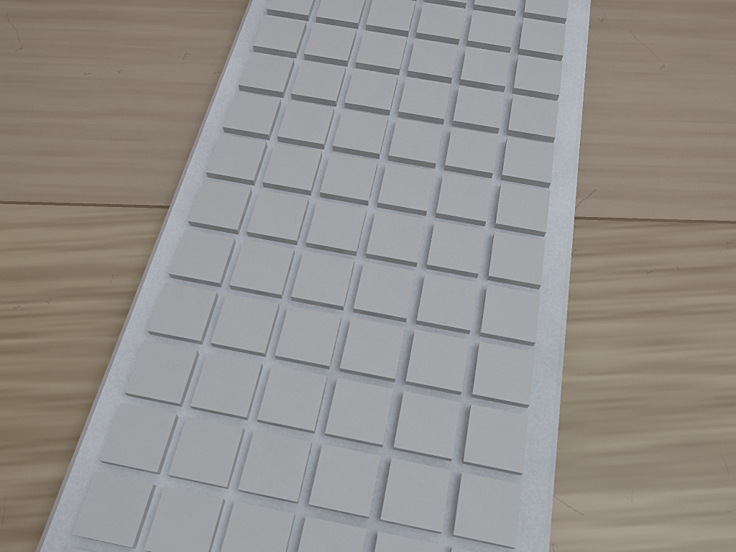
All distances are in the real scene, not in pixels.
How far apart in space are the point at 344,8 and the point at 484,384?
5.99 inches

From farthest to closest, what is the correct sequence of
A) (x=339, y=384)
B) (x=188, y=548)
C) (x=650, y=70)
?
(x=650, y=70)
(x=339, y=384)
(x=188, y=548)

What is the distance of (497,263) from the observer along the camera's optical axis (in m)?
0.216

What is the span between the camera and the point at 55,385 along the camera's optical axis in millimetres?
216

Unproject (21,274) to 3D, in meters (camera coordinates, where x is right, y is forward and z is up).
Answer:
(-0.114, 0.233, 0.000)

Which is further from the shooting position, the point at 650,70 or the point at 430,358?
the point at 650,70

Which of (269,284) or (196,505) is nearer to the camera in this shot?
(196,505)

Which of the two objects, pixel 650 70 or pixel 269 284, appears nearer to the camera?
pixel 269 284

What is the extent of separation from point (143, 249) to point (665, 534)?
0.603ft

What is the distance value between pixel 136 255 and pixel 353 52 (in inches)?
4.19

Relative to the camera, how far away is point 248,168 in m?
0.231

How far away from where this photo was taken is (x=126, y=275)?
0.233 m

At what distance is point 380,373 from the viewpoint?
0.200 meters

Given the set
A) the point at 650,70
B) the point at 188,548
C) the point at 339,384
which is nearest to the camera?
the point at 188,548

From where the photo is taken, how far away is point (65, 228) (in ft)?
0.791

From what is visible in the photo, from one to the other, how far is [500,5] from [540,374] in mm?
146

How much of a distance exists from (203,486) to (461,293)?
0.091 metres

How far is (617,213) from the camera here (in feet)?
0.805

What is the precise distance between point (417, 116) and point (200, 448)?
13.1 cm

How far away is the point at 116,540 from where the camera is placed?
0.178 meters

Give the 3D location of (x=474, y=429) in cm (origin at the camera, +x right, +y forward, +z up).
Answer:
(2.9, 19.3, -4.2)

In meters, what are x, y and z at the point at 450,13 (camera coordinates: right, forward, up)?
(0.031, 0.265, 0.099)

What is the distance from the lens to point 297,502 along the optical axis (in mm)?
185
